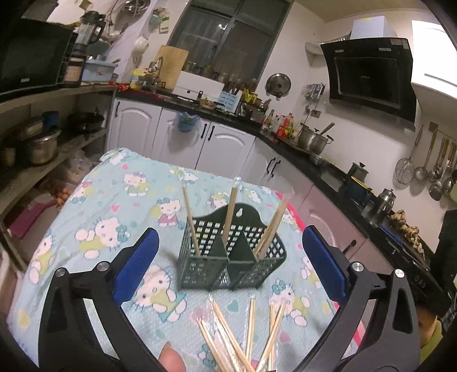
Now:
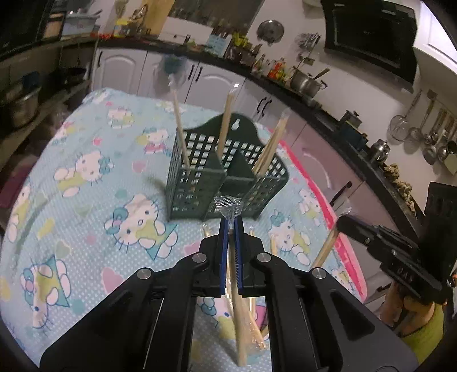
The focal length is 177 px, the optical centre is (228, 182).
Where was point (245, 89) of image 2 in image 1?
[255, 148]
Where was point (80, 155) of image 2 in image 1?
[100, 220]
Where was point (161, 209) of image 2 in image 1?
[173, 279]
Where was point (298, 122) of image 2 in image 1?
[305, 184]
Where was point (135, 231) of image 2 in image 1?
[150, 297]
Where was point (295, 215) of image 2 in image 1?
[296, 282]
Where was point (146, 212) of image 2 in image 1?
[160, 282]
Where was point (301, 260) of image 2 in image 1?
[298, 322]
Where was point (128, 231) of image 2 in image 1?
[143, 296]
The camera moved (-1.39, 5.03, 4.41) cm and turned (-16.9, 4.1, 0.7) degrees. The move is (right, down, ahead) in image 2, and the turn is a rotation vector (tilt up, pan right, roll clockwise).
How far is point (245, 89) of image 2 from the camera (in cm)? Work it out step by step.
In image 1: (255, 148)
Lens distortion: too large to triangulate
Depth by eye ≈ 128.2 cm
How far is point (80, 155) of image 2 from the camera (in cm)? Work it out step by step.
In image 1: (100, 220)
Lens distortion: too large to triangulate
Depth by eye ≈ 25.9 cm
